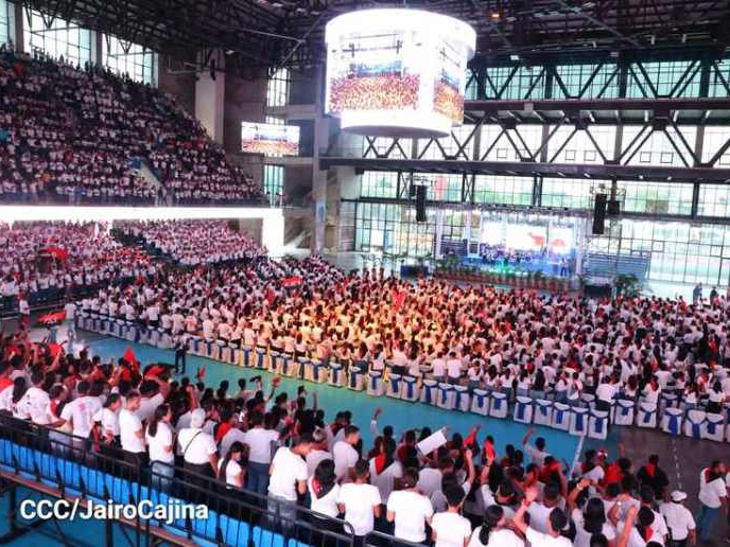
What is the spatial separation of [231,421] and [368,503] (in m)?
2.41

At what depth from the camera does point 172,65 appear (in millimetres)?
39808

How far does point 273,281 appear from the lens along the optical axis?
73.8 ft

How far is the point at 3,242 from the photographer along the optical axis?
22956 millimetres

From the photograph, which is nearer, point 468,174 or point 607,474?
point 607,474

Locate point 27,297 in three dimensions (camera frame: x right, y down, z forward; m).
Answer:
(-10.25, 0.73, 18.58)

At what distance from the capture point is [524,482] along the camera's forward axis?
690 cm

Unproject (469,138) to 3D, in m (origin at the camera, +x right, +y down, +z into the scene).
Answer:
(5.39, -6.97, 30.47)

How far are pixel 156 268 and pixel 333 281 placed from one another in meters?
7.19

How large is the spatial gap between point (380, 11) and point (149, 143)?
23.3 meters

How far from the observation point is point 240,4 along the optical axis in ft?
96.8

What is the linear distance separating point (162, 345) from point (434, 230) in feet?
83.6

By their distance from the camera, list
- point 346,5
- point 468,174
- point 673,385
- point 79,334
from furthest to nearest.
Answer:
1. point 468,174
2. point 346,5
3. point 79,334
4. point 673,385

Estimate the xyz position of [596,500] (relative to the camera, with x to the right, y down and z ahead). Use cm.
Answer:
(241, 237, 608)

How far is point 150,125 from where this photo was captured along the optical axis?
1355 inches

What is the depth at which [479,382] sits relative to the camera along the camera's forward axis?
1298 centimetres

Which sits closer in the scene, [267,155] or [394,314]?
[394,314]

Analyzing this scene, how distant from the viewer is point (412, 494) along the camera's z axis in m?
5.52

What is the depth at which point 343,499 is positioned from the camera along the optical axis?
18.5ft

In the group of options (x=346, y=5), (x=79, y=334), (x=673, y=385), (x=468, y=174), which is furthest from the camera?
(x=468, y=174)

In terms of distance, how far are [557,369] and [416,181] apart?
2652cm

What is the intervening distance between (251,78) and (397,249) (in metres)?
14.4

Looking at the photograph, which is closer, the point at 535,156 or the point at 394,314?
the point at 394,314
